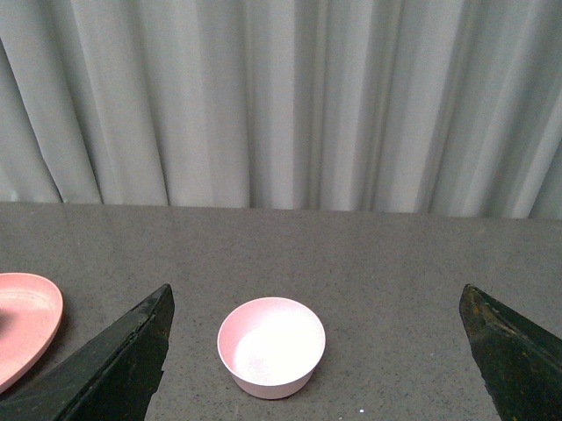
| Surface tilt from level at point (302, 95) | 90° |
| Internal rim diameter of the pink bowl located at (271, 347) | 0.118 metres |
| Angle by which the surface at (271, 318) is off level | 61° |
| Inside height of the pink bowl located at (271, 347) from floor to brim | 0.038 metres |
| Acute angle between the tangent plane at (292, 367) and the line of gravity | 84° |
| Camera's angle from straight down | 60° |
